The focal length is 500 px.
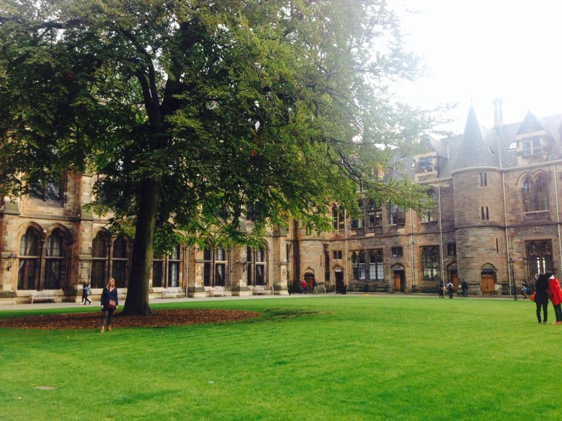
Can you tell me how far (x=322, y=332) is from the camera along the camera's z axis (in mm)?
11953

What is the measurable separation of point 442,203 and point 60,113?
37414mm

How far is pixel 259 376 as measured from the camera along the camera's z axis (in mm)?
7121

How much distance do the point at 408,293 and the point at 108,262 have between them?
26625mm

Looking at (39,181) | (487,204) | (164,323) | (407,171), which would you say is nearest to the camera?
(164,323)

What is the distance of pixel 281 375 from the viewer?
7.12 m

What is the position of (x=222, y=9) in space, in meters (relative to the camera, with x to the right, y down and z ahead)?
(-1.68, -5.82, 14.38)

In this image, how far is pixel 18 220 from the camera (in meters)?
28.5

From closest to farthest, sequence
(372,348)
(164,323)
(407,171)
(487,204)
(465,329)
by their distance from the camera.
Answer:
(372,348) → (465,329) → (164,323) → (487,204) → (407,171)

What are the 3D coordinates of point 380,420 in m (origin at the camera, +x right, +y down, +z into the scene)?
(1.02, 2.15, 5.11)

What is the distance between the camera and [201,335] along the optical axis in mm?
11641

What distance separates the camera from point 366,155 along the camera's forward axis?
48.7 ft

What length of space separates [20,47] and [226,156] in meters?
5.89

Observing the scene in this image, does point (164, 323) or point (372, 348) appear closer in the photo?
point (372, 348)

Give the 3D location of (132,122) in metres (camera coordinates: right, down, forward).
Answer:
(-5.12, -3.04, 17.20)

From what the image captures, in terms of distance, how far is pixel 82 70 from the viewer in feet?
46.4

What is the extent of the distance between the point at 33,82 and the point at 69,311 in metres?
10.9

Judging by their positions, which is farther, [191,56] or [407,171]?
[407,171]

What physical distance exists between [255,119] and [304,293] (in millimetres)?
35484

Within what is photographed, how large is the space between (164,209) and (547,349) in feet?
45.5

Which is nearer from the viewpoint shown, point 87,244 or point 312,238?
point 87,244

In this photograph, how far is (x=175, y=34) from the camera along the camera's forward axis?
14828 mm

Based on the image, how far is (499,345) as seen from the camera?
31.3ft
